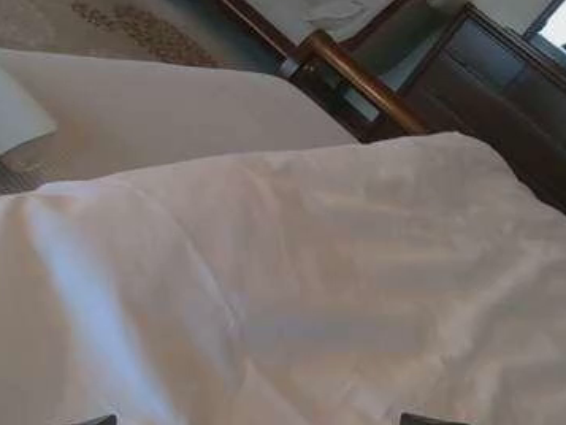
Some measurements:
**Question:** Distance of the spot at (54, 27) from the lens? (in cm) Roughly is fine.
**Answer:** 224

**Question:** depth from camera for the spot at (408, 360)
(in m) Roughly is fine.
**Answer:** 0.52

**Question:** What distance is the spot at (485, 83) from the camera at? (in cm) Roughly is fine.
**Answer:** 302

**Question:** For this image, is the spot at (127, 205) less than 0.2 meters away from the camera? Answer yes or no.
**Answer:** no

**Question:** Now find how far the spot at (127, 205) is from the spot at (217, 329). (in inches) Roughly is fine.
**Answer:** 4

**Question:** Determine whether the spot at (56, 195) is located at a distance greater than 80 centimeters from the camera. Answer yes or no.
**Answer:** no

